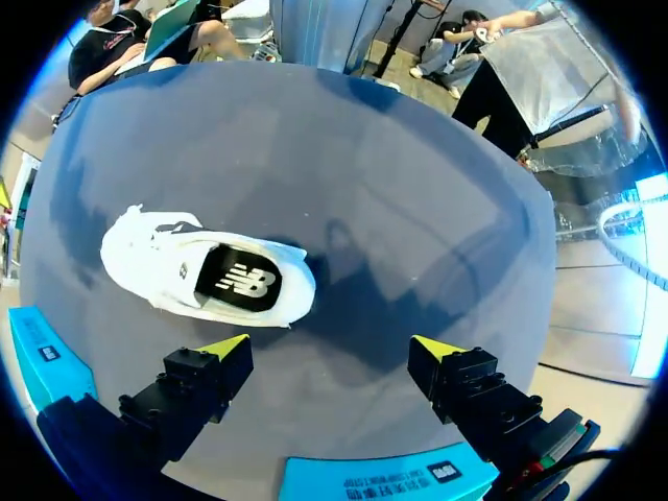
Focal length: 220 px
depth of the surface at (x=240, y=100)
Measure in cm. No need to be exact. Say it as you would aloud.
twenty-six centimetres
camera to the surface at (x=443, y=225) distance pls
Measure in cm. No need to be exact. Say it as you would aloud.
thirty centimetres
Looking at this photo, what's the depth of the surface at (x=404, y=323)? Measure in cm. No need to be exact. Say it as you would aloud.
twenty-seven centimetres
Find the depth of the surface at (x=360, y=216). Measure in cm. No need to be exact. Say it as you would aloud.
twenty-eight centimetres
